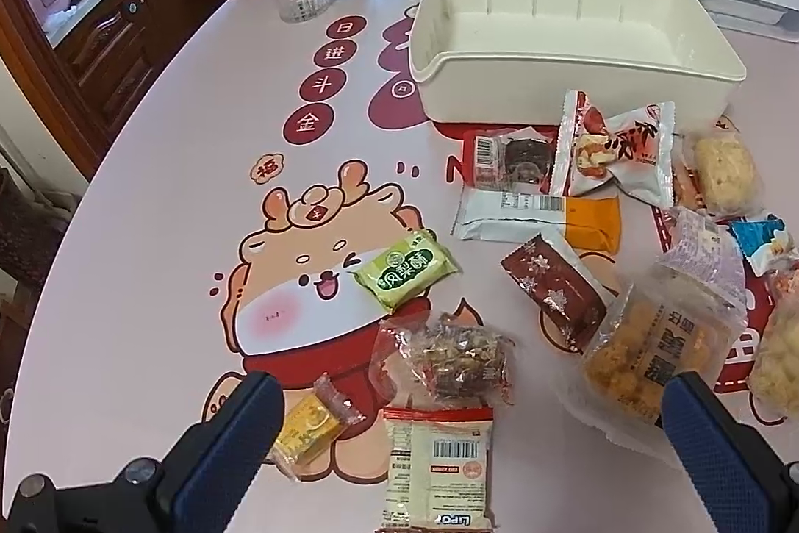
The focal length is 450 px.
If the robot picked up the barcode, would it need to carry it left or right to reach the pale puffed square?
right
Getting the small yellow packet at 309,430 to the barcode means moving it which way on screen, right or left?
right
Which way, left or right, should the green packet at 406,268 be dragged across the image to reach the pale puffed square?
right
Is the white bin at 574,44 located up or down from the pale puffed square, as seen in the picture?
up
Compared to the small yellow packet at 309,430, is the white bin at 574,44 more to the left or to the right in this photo?
right
Which direction in the image, down or up, should the green packet at 406,268 be moved toward the barcode?
down
If the robot picked up the green packet at 406,268, which way would it have to carry it in the image to reach the small yellow packet at 309,430, down or up?
down
